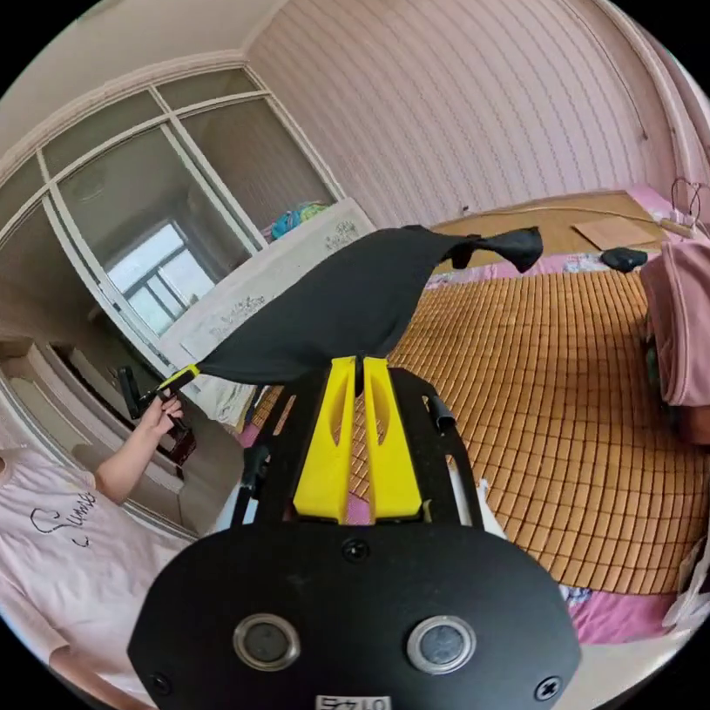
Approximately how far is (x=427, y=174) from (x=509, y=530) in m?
1.87

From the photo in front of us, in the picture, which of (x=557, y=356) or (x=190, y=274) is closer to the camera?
(x=557, y=356)

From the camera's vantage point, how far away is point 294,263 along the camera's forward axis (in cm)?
146.9

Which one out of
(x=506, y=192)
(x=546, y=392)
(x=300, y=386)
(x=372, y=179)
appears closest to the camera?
(x=300, y=386)

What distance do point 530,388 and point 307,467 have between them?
503 millimetres

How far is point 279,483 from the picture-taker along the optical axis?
6.2 centimetres

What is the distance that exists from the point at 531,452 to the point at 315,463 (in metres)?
0.42

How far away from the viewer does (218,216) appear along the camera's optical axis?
1.27 m

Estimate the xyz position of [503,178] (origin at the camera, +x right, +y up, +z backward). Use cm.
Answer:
(90.9, 108.8, -110.1)

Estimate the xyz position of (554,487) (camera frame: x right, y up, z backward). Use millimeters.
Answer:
(303, -199, -263)

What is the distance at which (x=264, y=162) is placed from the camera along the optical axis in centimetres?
170.8

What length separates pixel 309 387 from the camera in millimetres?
97

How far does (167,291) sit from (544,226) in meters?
1.96

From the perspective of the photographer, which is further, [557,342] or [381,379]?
[557,342]

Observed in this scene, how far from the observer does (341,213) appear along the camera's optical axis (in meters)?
1.72

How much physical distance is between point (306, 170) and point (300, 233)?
0.76 m

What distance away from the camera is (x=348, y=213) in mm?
1762

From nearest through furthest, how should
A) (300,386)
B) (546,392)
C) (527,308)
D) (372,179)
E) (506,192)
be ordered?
(300,386), (546,392), (527,308), (506,192), (372,179)

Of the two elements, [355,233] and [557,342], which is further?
[355,233]

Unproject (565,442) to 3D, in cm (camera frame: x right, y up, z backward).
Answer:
(34.9, -14.3, -29.7)

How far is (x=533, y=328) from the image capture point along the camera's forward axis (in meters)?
0.51

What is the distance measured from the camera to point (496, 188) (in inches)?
46.57

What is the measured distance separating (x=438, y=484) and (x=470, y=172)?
1793mm
